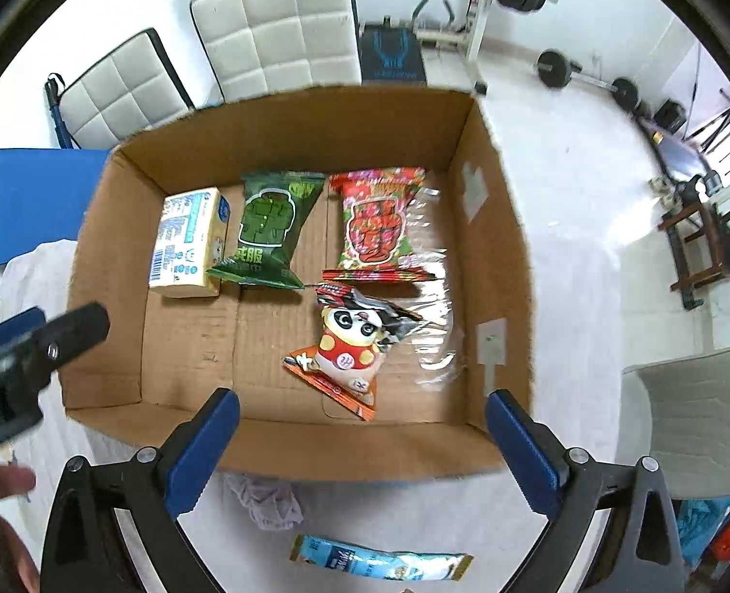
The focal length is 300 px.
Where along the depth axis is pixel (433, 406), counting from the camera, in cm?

22.7

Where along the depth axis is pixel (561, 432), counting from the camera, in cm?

22.2

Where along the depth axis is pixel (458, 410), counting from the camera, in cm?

22.5

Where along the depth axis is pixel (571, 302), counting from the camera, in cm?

24.9

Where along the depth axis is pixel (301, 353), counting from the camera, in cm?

22.4

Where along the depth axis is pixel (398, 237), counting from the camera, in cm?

22.3

